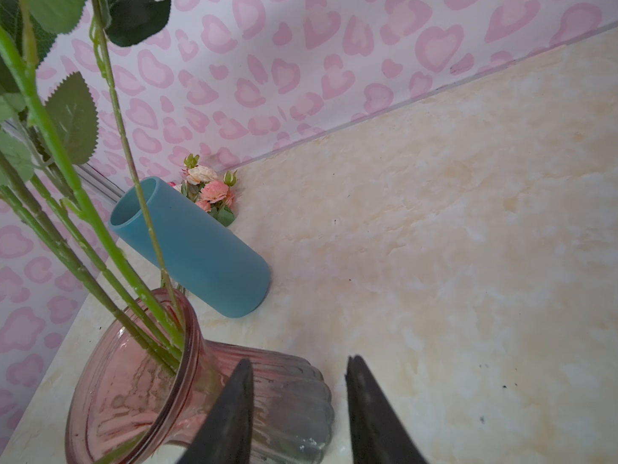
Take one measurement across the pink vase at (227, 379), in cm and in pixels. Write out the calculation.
Actual size ≈ 20.7 cm
Edges: (80, 379), (322, 379)
Size in pixels = 322 - 80 = 242 px
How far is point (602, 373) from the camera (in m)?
0.226
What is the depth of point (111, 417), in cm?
17.9
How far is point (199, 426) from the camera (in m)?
0.170
